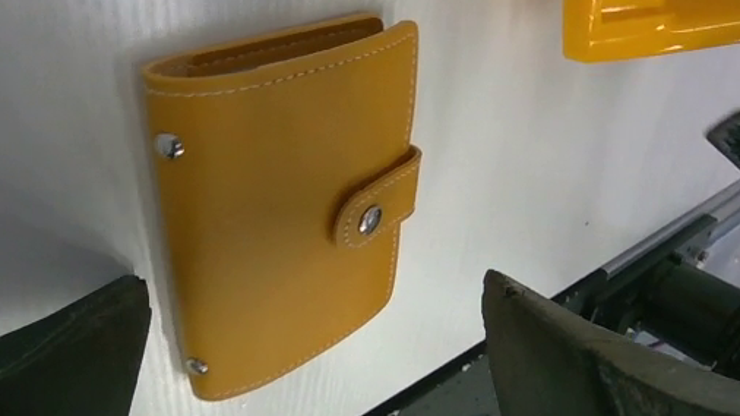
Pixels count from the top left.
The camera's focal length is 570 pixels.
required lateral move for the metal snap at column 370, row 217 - right
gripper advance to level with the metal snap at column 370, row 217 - 2.6 cm
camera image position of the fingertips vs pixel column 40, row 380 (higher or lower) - higher
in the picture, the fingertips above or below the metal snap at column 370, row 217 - below
